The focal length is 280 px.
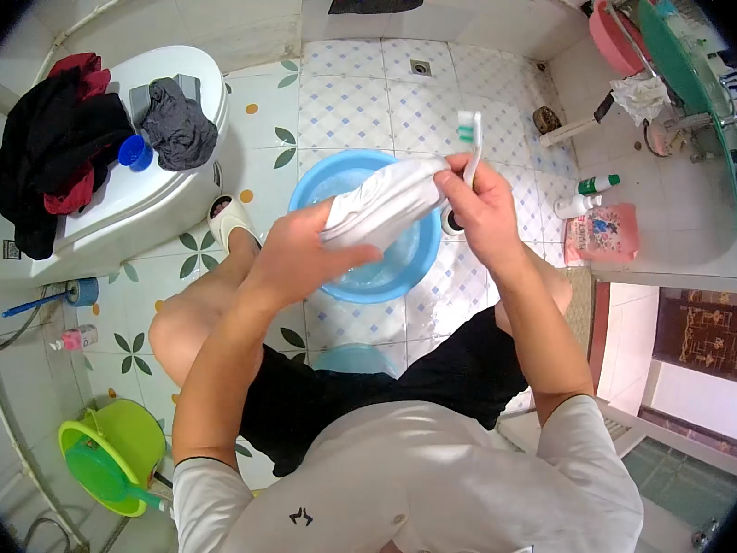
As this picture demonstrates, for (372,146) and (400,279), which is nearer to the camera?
(400,279)

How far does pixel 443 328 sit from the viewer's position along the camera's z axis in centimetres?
86.2

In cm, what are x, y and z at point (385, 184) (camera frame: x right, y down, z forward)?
(1.6, -8.9, 26.6)

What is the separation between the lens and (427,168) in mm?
242

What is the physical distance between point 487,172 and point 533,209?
0.887 metres

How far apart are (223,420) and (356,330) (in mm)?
576

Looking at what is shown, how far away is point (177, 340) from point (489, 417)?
21.00 inches

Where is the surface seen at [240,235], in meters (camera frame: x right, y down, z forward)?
(-0.323, -0.105, 0.660)

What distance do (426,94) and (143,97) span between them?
89.2cm

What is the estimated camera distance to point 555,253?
964mm

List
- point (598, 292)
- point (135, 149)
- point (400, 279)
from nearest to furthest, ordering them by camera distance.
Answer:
point (135, 149)
point (400, 279)
point (598, 292)

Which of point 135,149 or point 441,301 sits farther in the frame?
point 441,301

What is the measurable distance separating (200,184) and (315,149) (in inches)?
13.72

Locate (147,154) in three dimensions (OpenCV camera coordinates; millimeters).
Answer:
(-323, -183, 293)

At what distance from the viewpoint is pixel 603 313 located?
103.0cm

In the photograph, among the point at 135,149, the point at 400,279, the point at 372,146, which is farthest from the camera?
the point at 372,146

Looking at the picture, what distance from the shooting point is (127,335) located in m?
0.628

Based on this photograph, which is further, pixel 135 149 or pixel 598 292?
pixel 598 292

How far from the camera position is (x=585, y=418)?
0.217 meters

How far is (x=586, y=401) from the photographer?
24.1 centimetres

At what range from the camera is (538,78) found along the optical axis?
945mm

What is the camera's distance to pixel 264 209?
2.425ft

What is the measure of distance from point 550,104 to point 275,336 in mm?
1556
